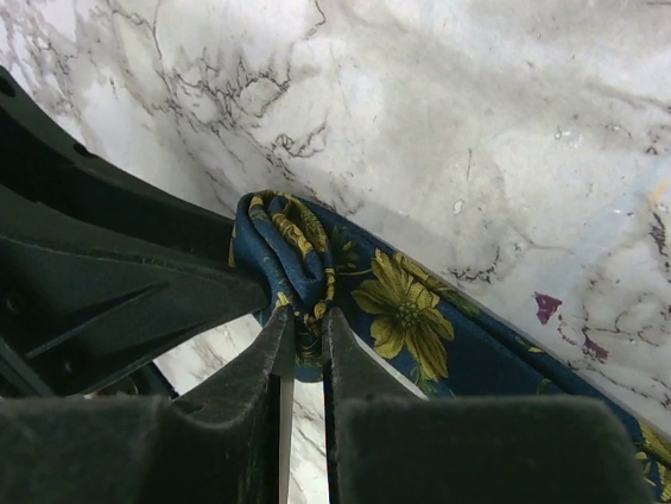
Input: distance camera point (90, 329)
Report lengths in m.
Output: Point (90, 329) sits about 0.157m away.
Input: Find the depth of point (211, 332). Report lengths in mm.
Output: Roughly 262mm from the viewpoint.
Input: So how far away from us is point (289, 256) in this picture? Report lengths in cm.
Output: 15.6cm or so.
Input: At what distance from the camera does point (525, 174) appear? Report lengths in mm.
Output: Looks like 129mm.
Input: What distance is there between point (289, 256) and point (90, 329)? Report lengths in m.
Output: Looks like 0.072m.
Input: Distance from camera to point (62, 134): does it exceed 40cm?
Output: Nope.
